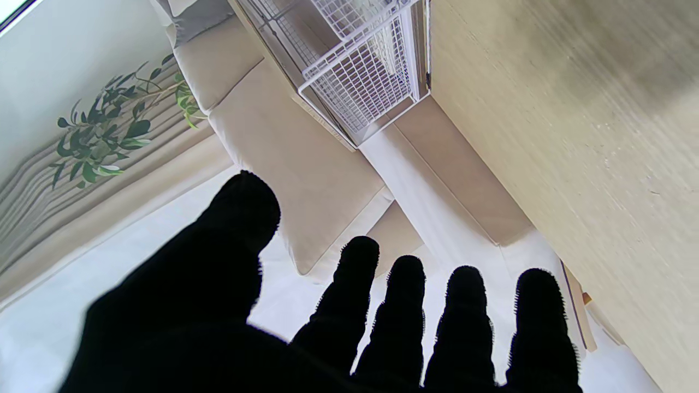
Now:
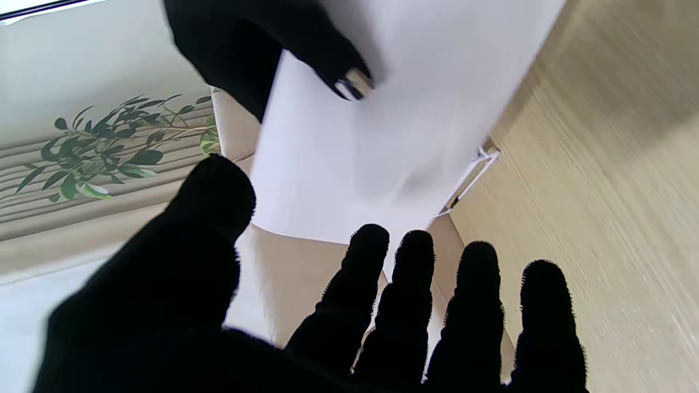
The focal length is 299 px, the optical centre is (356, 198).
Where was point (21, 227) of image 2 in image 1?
[67, 216]
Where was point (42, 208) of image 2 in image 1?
[76, 195]
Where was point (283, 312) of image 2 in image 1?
[285, 228]
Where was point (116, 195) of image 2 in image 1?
[126, 168]
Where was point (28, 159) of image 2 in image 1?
[50, 160]
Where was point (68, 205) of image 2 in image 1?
[94, 187]
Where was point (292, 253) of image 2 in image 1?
[279, 175]
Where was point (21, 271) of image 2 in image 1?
[81, 248]
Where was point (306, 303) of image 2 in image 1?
[303, 216]
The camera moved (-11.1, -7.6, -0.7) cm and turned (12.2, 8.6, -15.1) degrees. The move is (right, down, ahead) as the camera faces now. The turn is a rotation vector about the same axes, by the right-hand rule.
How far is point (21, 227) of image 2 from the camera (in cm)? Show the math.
In image 1: (67, 216)
Lens distortion: too large to triangulate
Depth by eye ≈ 59.9 cm
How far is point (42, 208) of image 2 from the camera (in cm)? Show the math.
In image 1: (76, 195)
Lens distortion: small
Corrected for the turn = (76, 195) rotated by (-12.2, -8.6, 15.1) degrees = (-16, 171)
Parallax in x = -16 - 42 = -58 px
Pixels from centre = -16 - 356 = -372 px
Depth = (focal length · move right - pixels from centre · move ahead) / parallax = (299 · (-11.1) - (-372) · (-0.7)) / (-58) = (-3318.9 - 260.4) / (-58) = -3579.3 / (-58) = 61.7 cm
